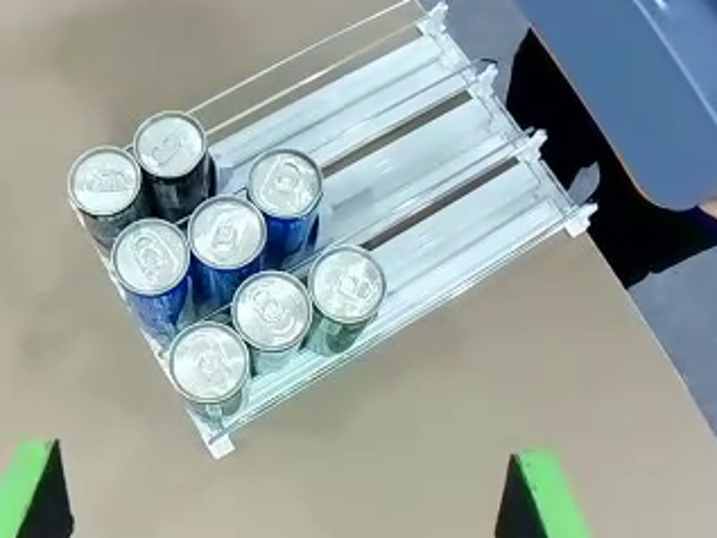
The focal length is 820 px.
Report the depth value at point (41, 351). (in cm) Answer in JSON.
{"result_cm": 62.5}
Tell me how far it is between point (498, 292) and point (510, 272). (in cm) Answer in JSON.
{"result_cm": 2.1}
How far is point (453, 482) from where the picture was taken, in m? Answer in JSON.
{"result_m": 0.640}
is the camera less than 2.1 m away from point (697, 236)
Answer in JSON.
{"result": true}
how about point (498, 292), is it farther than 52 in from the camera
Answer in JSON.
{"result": false}
